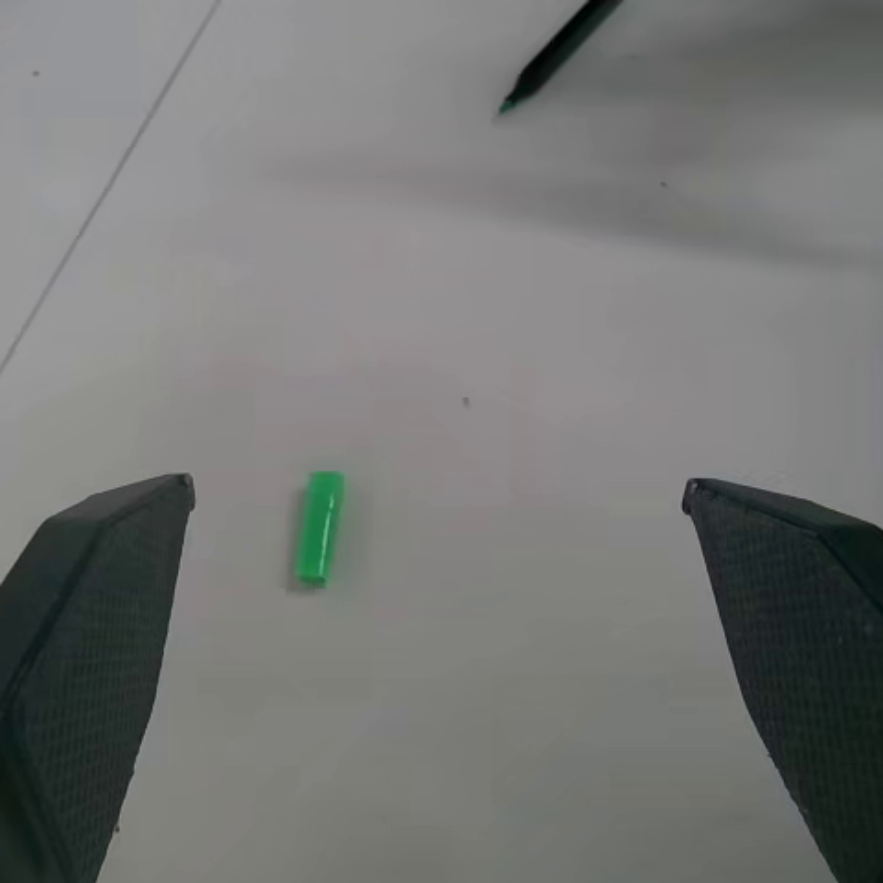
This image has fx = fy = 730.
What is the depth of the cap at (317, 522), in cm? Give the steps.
Physical span: about 3.4 cm
Endpoints: (305, 587), (327, 471)
Span in the image = sqrt((327 - 305)^2 + (587 - 471)^2) = 118 px
Depth = focal length * physical span / span in the image = 730 * 3.4 / 118 = 21.0 cm
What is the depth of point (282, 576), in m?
0.20
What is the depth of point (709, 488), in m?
0.10
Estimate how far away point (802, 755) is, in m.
0.08
